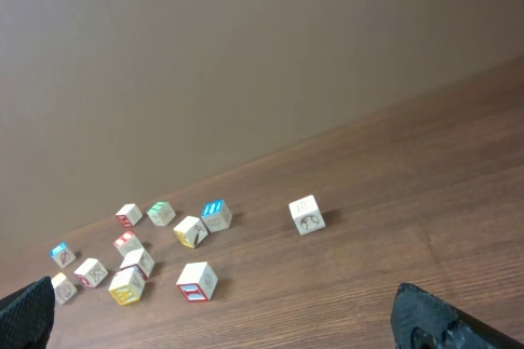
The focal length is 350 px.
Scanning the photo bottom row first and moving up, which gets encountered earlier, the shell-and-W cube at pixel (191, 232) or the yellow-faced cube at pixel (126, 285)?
The yellow-faced cube
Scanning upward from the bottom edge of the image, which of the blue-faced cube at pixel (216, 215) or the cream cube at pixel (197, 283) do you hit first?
The cream cube
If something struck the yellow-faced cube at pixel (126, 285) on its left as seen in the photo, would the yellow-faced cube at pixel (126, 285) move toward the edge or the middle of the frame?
The middle
